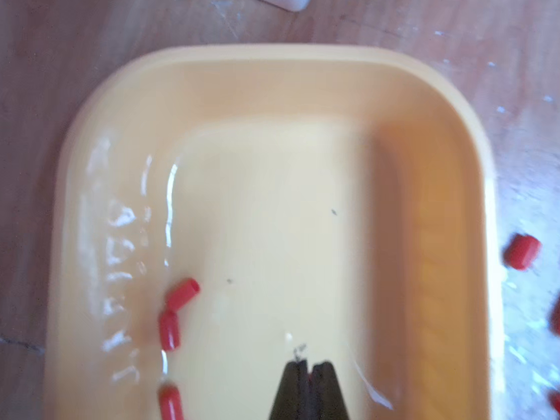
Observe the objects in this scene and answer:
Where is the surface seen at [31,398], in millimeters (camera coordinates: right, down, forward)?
(-135, 96, 202)

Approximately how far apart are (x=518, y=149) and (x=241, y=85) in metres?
0.154

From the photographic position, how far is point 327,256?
185mm

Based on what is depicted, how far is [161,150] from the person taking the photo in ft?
0.622

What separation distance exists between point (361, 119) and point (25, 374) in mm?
227

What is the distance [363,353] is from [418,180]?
9.2cm

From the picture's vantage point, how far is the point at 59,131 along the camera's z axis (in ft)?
0.661

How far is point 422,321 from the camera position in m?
0.176

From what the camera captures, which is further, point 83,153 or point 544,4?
point 544,4

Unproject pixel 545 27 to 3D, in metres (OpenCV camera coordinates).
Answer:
(0.151, -0.098, 0.176)

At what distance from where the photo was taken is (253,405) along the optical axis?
18.8 cm

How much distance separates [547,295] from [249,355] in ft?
0.539

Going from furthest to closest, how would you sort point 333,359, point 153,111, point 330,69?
point 333,359 → point 153,111 → point 330,69

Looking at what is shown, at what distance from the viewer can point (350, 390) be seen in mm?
183

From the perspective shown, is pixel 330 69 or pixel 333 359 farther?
pixel 333 359

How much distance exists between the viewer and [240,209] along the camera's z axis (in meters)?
0.189

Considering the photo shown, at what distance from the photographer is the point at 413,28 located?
18.2 centimetres

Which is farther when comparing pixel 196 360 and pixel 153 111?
pixel 196 360

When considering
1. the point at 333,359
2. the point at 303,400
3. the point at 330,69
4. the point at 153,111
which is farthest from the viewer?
the point at 333,359

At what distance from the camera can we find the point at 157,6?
0.196m

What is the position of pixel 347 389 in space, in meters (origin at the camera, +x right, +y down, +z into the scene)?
(0.037, 0.089, 0.184)

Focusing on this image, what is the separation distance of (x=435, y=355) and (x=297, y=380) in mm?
111

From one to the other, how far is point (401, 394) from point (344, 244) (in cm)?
8.0
